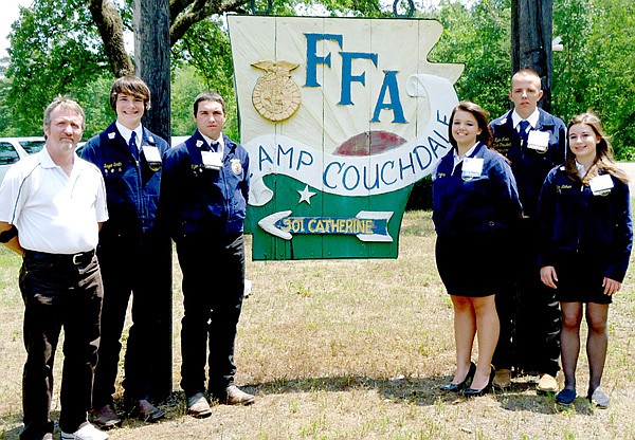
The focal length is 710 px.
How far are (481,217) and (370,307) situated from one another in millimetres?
3360

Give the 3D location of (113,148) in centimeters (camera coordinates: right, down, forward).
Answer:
(-109, -38, 380)

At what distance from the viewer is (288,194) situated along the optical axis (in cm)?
462

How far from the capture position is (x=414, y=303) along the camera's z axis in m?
7.41

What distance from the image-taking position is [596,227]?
3.99m

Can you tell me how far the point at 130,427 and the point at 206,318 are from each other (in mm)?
726

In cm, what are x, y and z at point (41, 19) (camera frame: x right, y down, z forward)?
(-620, -451, 1592)

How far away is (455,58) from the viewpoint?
20.8 meters

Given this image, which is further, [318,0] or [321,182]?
[318,0]

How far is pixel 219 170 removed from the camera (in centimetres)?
392

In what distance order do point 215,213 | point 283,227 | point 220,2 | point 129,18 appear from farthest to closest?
point 129,18 → point 220,2 → point 283,227 → point 215,213

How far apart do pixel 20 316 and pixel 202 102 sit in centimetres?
432

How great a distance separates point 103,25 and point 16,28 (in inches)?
254

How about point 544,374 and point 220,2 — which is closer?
point 544,374

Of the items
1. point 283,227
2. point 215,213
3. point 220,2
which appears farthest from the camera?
point 220,2

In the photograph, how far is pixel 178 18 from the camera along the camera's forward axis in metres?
13.3

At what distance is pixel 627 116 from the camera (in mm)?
29344

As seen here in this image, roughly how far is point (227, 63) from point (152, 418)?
41.6ft

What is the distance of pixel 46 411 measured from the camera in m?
3.54

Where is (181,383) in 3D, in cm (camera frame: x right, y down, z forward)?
(-81, 98, 422)

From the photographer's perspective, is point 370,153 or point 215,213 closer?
point 215,213

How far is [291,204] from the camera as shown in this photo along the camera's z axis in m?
4.64

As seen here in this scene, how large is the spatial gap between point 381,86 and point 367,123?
0.84ft
